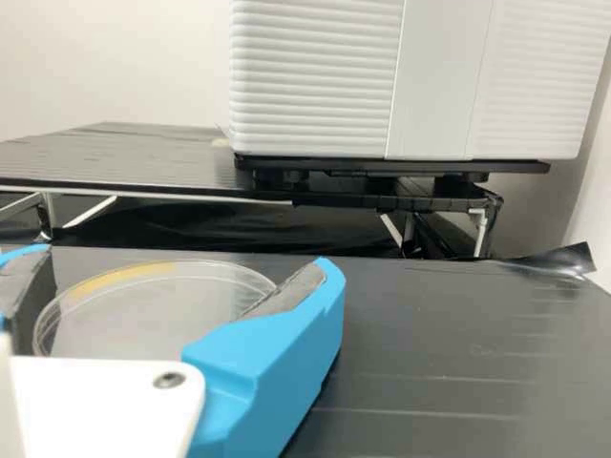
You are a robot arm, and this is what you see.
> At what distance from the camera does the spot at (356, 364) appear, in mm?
148 mm.
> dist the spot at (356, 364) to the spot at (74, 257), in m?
Approximately 0.169 m.
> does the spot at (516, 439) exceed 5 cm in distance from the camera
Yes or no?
yes
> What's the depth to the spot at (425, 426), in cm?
I'd estimate 12.1 cm.
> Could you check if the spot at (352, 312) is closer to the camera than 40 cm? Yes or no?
yes
